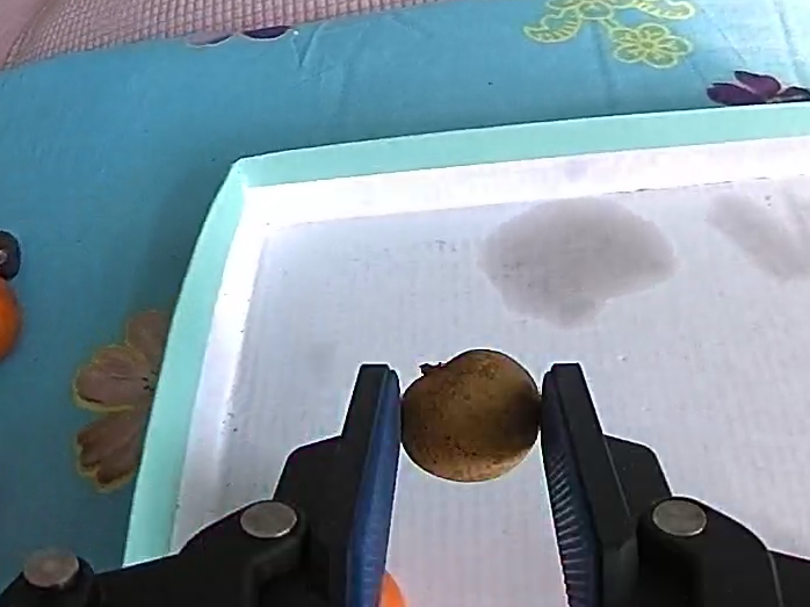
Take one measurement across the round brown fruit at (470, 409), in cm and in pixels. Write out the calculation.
Real size ≈ 2.5 cm
Endpoints: (470, 349), (470, 483)
Apparent size = 483 - 349 = 134 px
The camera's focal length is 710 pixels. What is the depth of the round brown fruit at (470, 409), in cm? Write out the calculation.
Depth = focal length × real size / apparent size = 710 × 2.5 / 134 = 13.2 cm
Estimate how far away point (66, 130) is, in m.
0.319
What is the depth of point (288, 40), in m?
0.351
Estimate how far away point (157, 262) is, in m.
0.255
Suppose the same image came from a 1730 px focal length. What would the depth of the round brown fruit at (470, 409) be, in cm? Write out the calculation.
Depth = focal length × real size / apparent size = 1730 × 2.5 / 134 = 32.3 cm
